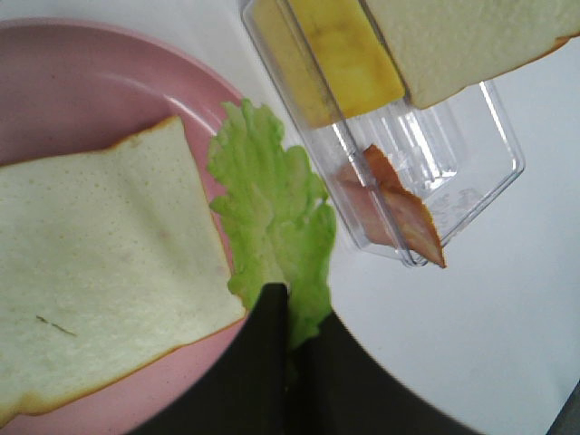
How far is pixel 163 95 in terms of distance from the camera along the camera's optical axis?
0.231 meters

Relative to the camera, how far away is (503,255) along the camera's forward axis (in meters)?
0.389

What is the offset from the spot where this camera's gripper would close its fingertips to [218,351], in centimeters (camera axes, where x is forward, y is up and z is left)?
(11.3, -4.8, 3.6)

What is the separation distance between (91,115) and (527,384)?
406mm

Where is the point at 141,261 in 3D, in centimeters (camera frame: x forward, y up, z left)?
(20.1, -2.9, 6.6)

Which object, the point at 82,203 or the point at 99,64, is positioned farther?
the point at 99,64

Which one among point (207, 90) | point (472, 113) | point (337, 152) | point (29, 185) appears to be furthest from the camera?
point (472, 113)

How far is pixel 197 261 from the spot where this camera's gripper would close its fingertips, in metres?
0.102

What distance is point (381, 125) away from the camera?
32.4 centimetres

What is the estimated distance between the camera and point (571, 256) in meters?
0.446

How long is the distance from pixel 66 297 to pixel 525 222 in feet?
1.247

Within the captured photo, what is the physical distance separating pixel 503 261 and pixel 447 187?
0.098m

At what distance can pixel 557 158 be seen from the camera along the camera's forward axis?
0.446 m

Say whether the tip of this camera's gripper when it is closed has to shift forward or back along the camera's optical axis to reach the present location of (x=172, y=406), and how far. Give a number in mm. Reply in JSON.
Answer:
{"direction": "back", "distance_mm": 54}

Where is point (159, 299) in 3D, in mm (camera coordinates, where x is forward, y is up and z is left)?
(204, -46, 59)

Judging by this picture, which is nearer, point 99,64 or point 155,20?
point 99,64

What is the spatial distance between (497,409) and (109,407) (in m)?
0.312

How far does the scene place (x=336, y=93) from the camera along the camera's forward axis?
0.775ft

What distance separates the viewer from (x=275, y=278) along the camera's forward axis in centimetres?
11.3

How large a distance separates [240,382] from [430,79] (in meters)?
0.283

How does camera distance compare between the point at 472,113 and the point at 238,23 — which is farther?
the point at 472,113

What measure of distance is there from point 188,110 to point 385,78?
0.335 feet

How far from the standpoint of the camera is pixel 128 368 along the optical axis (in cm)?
19.5

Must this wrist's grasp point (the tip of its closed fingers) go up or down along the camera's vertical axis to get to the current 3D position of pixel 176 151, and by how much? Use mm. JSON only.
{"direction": "up", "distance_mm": 54}

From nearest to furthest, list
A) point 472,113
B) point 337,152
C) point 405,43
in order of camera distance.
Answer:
1. point 337,152
2. point 405,43
3. point 472,113

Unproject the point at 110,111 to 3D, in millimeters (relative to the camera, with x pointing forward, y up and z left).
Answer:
(221, 43, 87)

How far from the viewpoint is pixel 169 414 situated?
0.064 m
